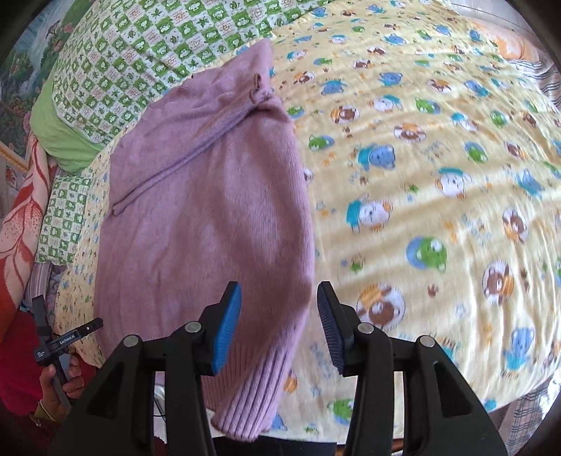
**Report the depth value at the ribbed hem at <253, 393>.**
10.9 centimeters.

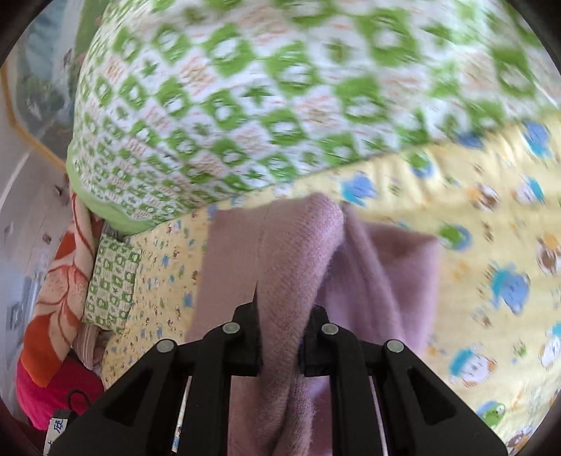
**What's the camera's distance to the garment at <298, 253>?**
10.0 centimeters.

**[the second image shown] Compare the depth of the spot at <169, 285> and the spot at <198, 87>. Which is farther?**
The spot at <169, 285>.

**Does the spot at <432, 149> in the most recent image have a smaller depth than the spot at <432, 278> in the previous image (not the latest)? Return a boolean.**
False

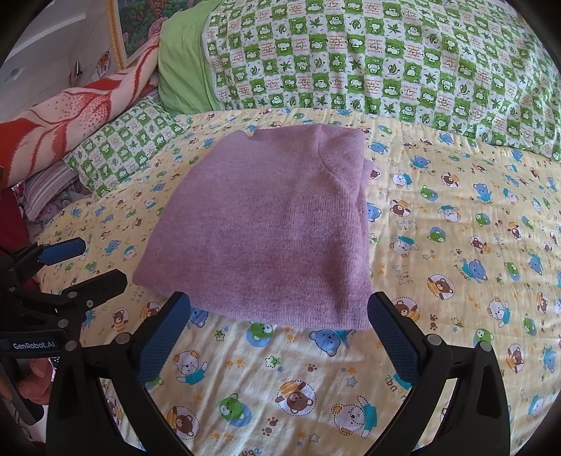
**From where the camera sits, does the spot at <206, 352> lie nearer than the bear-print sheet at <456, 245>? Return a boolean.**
True

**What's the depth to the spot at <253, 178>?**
22.6 centimeters.

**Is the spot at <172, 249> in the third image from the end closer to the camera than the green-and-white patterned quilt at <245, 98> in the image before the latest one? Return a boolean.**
False

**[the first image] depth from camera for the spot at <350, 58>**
22.8 centimeters.

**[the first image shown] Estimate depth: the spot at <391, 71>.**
19.2 centimeters.

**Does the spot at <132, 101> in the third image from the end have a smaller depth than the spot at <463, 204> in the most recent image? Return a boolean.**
False

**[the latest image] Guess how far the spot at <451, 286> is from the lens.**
15.7 centimeters.

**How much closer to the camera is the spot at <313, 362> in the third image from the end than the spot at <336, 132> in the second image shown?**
5.3 centimeters.

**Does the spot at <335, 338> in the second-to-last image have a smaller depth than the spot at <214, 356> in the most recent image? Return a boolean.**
True

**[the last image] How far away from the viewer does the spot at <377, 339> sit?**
14.9 centimeters.

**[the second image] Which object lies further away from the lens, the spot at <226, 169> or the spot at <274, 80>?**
The spot at <226, 169>.

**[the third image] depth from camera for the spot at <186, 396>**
12.9 centimeters.

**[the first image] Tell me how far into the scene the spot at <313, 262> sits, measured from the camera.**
14.5 centimeters.

